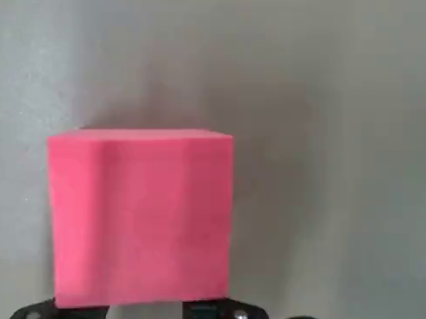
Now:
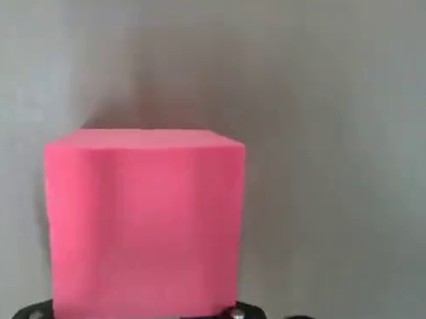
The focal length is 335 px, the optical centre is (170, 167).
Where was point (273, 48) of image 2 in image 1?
out of view
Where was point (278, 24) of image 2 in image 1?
out of view
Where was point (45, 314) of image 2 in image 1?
on the gripper
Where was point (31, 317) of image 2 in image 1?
on the gripper
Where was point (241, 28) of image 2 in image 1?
out of view
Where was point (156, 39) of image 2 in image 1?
out of view
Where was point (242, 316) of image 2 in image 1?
on the gripper
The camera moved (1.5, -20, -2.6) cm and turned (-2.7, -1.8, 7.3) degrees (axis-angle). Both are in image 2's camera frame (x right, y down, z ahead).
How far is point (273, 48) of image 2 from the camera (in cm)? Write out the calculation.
Match in image 1: out of view, so can't triangulate
Depth ≈ 16.0 cm
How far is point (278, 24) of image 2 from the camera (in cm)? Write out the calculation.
Match in image 1: out of view, so can't triangulate
Depth ≈ 15.8 cm
